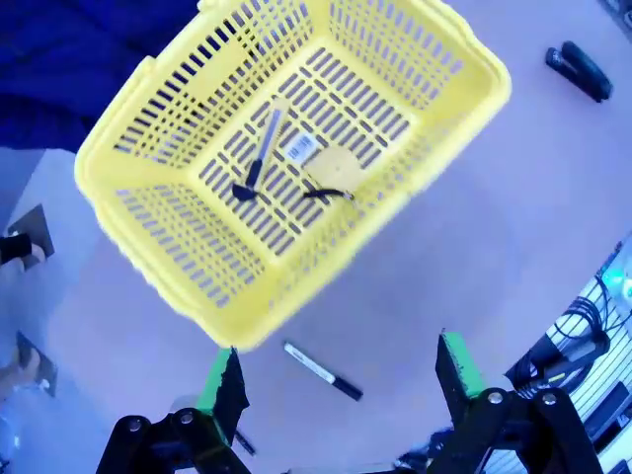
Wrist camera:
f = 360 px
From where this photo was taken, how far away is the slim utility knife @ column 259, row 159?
Approx. 45cm

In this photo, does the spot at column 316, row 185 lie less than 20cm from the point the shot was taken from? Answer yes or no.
No

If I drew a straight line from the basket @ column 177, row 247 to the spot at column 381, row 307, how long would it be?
Approx. 28cm

